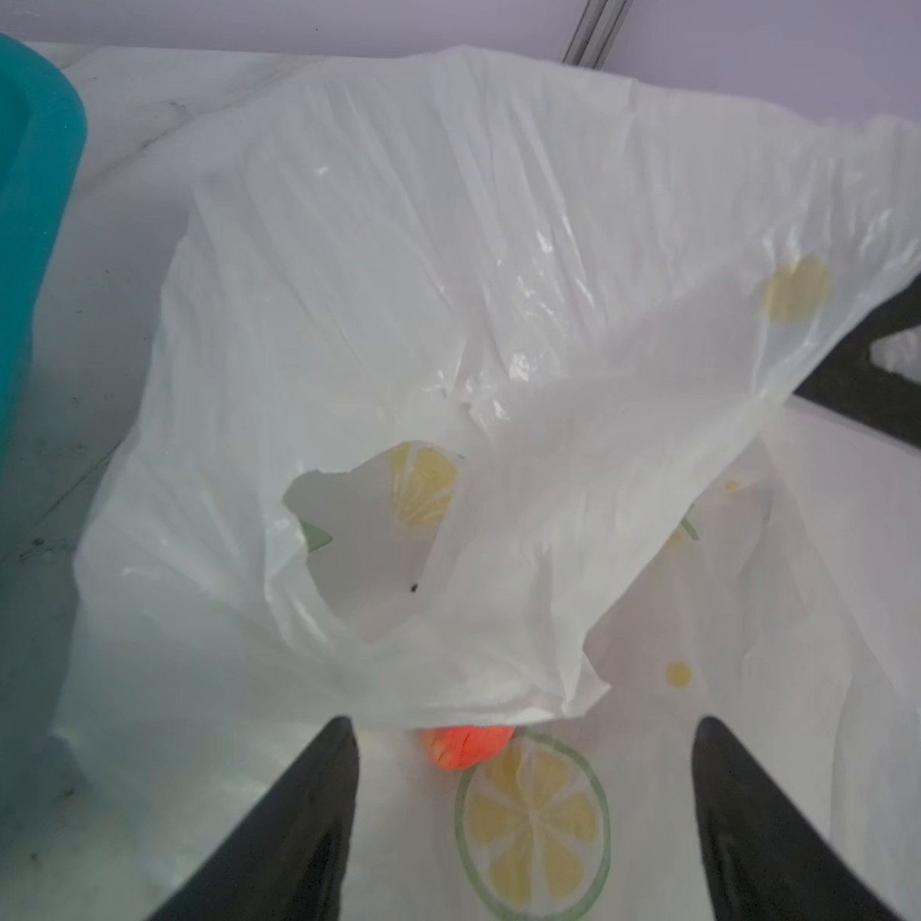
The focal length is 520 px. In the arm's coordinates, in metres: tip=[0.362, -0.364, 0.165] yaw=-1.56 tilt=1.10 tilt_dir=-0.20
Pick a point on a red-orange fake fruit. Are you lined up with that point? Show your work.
Red-orange fake fruit: at (466, 745)
Going straight down, the gripper lands at: (382, 795)
Error right in the image ≈ 0.029 m
Error up in the image ≈ 0.016 m
Image right, in the arm's axes = (cos(yaw), sin(yaw)) = (cos(-1.56), sin(-1.56)) = (0.011, -1.000)
Image up, in the arm's axes = (-sin(yaw), cos(yaw)) = (1.000, 0.011)
Move = error right * image right + error up * image up = 0.029 * (0.011, -1.000) + 0.016 * (1.000, 0.011) = (0.016, -0.029) m
Target = tip + move = (0.362, -0.364) + (0.016, -0.029) = (0.378, -0.393) m
Distance to move = sqrt(0.016^2 + (-0.029)^2) = 0.033 m
Lined up (within 0.02 m)? 0.033 >= 0.02, so no
